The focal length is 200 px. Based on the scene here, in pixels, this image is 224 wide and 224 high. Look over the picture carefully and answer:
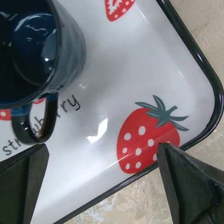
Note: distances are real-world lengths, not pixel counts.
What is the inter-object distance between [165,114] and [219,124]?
58 millimetres

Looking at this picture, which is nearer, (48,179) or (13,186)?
(13,186)

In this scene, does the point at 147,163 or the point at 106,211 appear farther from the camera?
the point at 106,211

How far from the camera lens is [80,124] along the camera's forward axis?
216mm

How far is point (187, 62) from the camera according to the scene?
0.620ft

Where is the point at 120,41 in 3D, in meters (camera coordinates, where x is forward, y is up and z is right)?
(0.198, 0.069, 0.008)

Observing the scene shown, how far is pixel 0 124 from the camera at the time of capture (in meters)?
0.225

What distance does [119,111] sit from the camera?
0.210m

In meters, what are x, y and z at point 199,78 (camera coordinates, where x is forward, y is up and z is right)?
(0.189, 0.031, 0.083)

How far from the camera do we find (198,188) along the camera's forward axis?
0.273 ft

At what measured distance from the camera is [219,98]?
7.29 inches

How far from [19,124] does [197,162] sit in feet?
0.384

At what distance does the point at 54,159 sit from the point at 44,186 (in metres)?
0.037

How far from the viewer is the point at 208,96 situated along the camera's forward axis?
0.190 m

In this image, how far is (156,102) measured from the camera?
204 mm

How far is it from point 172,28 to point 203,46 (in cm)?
3.8

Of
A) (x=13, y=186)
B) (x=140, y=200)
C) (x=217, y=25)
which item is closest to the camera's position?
(x=13, y=186)
